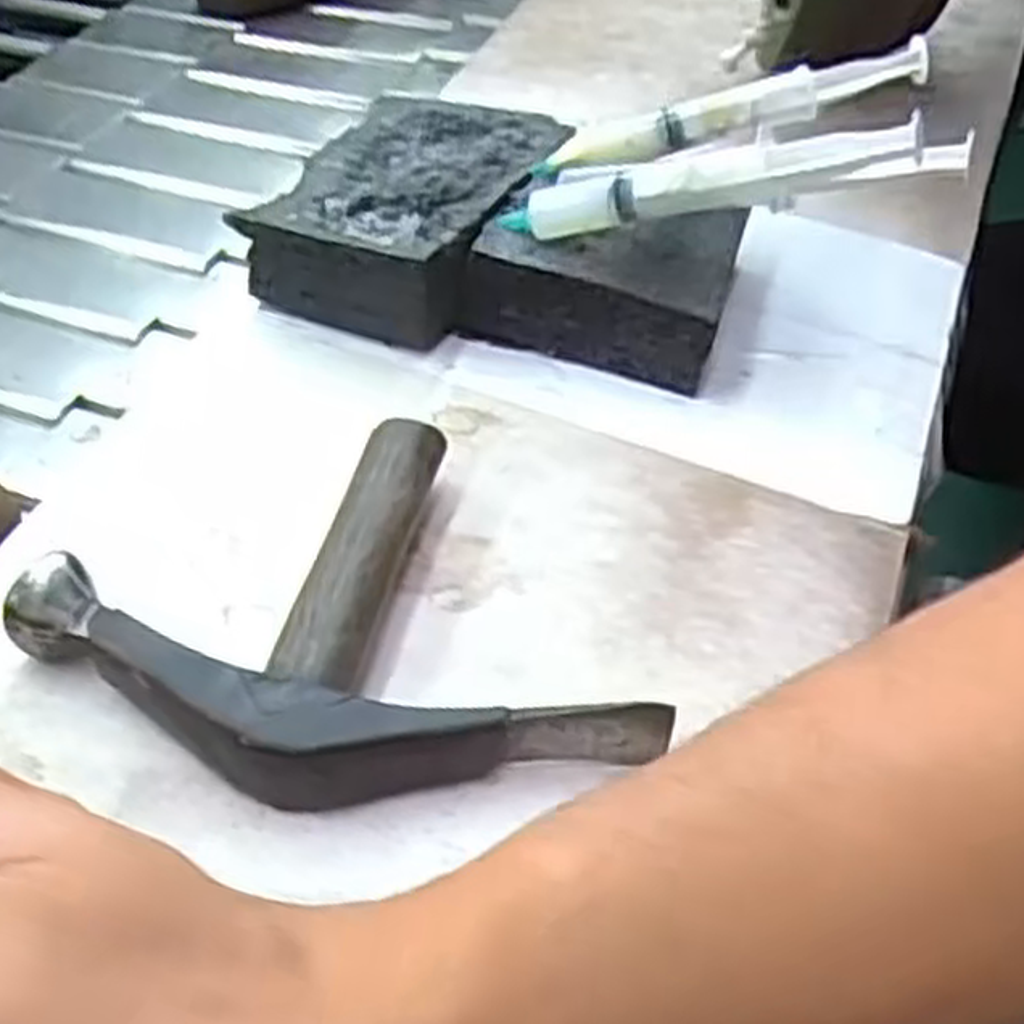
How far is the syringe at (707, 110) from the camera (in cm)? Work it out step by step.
Edges: (535, 164), (929, 65)
Actual span ~ 14.7 cm
Apparent span = sqrt((929 - 535)**2 + (164 - 65)**2) = 406 px
Focal length ~ 1210 px
Distance = focal length * actual span / apparent span = 1210 * 14.7 / 406 = 43.8 cm
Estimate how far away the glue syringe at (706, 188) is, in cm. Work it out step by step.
Edges: (501, 216), (975, 137)
Actual span ~ 15.5 cm
Apparent span = sqrt((975 - 501)**2 + (216 - 137)**2) = 481 px
Distance = focal length * actual span / apparent span = 1210 * 15.5 / 481 = 39.0 cm
